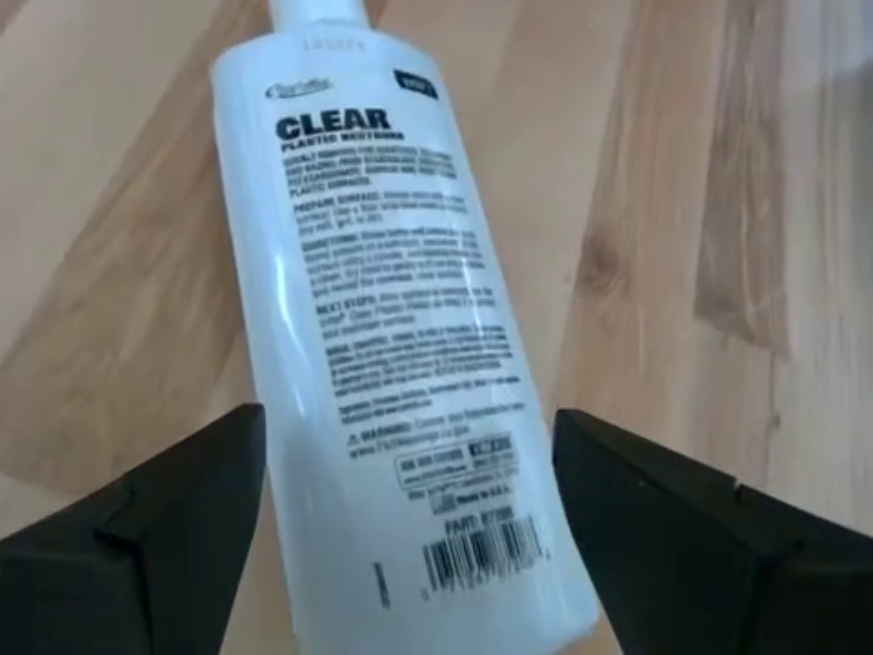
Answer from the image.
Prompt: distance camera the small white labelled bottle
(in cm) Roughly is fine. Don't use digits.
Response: Twelve centimetres

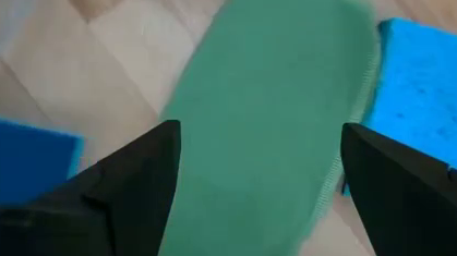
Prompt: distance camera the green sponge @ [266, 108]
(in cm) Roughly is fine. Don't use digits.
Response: Twenty centimetres

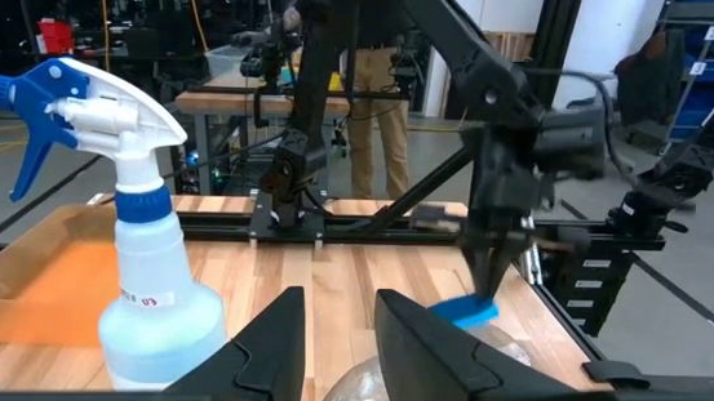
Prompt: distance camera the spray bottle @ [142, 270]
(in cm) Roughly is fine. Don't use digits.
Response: Twenty-six centimetres

